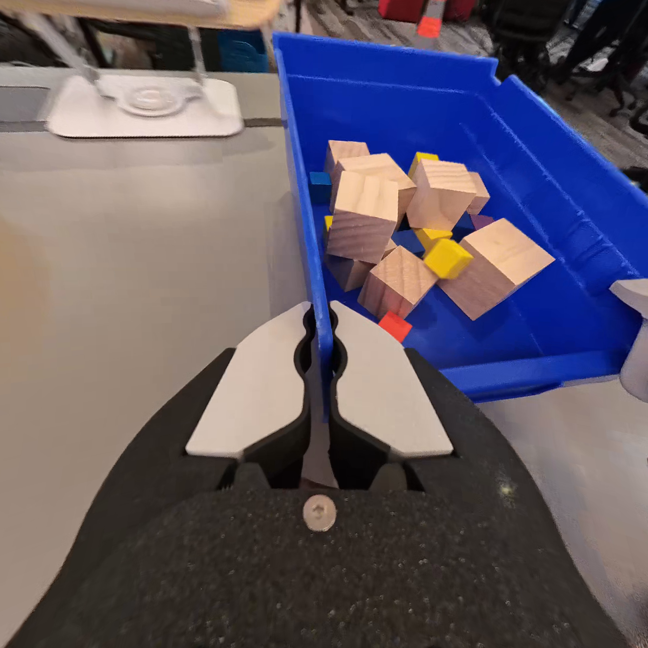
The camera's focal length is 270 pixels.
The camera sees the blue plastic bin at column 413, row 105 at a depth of 27.3 centimeters.
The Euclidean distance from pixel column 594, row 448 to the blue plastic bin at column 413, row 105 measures 34.3 centimeters.
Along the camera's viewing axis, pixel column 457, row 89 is 26.8 centimeters out.
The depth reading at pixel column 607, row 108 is 246.1 centimeters.
